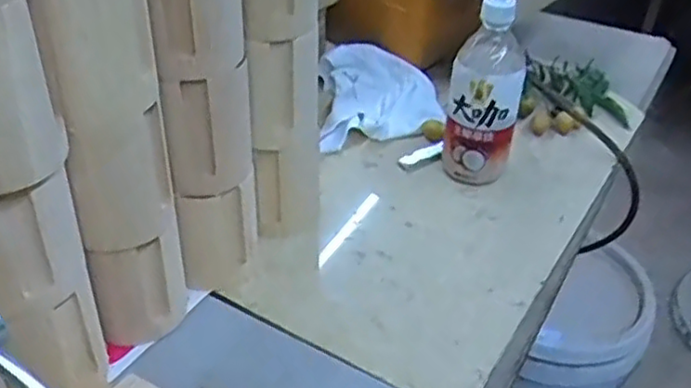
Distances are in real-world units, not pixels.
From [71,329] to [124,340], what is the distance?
7.8cm

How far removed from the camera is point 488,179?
27.87 inches

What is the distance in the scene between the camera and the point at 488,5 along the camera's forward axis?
635 millimetres

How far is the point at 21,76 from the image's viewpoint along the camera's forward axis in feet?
1.158

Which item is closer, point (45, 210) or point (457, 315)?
point (45, 210)

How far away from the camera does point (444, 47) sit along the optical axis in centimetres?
83.4

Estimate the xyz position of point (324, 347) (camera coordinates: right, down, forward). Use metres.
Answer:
(-0.016, 0.120, 0.546)

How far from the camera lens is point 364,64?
85.1 centimetres

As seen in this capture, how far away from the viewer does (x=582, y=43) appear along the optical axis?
3.144 feet

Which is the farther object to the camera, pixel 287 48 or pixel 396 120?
pixel 396 120

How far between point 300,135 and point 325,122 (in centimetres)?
19.5

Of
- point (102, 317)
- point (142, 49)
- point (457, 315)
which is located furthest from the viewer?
point (457, 315)

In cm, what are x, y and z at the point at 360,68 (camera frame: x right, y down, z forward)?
(1.9, -15.3, 85.2)

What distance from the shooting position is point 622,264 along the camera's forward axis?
110.7cm

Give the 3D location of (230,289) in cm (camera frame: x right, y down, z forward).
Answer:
(-9.7, 8.1, 59.4)

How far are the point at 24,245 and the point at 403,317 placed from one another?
29.7cm

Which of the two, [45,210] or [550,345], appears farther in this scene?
[550,345]

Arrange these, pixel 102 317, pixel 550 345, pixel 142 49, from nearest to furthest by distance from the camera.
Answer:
pixel 142 49
pixel 102 317
pixel 550 345

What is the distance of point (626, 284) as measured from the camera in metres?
1.059

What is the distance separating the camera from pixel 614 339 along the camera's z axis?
96.2 cm

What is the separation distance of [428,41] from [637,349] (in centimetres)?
52.1

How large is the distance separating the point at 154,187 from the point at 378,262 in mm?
225

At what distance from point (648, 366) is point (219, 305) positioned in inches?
42.57
